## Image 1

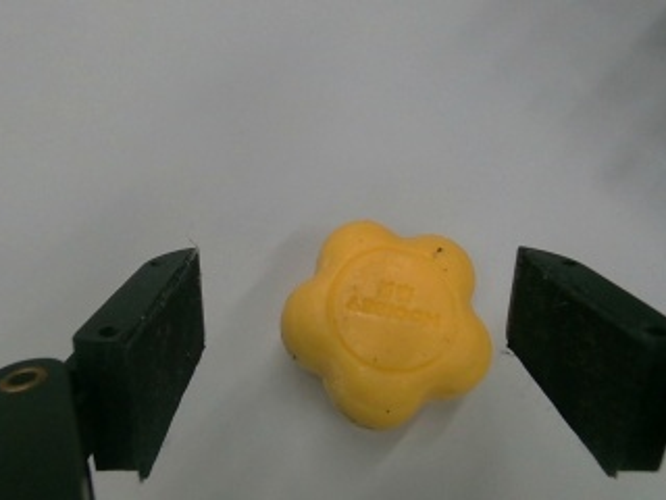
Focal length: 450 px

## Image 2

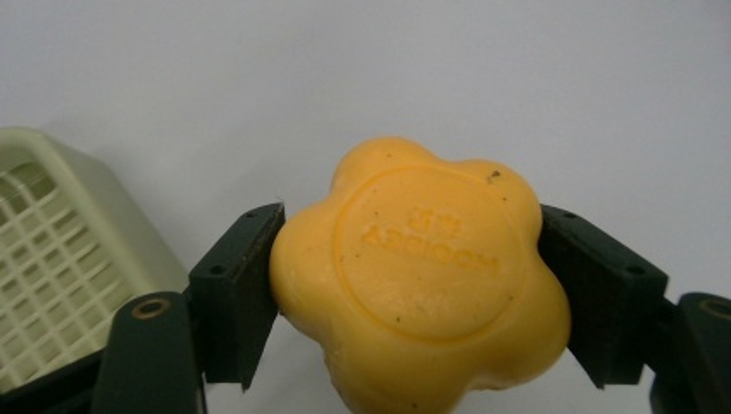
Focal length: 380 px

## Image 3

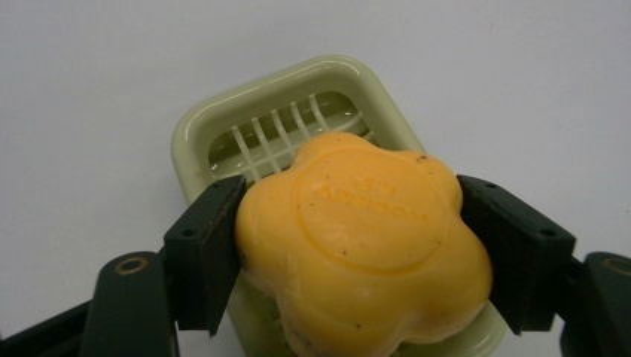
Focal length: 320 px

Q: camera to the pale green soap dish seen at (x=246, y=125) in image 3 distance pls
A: It's roughly 134 millimeters from the lens.
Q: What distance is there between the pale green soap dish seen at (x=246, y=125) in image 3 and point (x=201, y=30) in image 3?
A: Just about 77 millimeters.
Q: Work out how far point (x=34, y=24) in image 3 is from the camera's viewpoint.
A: 172 millimeters.
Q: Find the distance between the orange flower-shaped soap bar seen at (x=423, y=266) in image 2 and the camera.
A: Estimated at 66 millimeters.
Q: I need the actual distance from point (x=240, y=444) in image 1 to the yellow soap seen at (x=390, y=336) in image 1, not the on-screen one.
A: roughly 64 millimeters
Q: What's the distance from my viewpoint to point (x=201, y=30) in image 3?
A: I'd say 173 millimeters.
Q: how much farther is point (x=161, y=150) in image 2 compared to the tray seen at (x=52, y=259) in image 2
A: 31 millimeters farther.
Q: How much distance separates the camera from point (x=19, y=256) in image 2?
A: It's about 146 millimeters away.
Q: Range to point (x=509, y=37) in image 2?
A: Estimated at 192 millimeters.
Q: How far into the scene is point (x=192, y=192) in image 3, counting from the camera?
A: That's 113 millimeters.
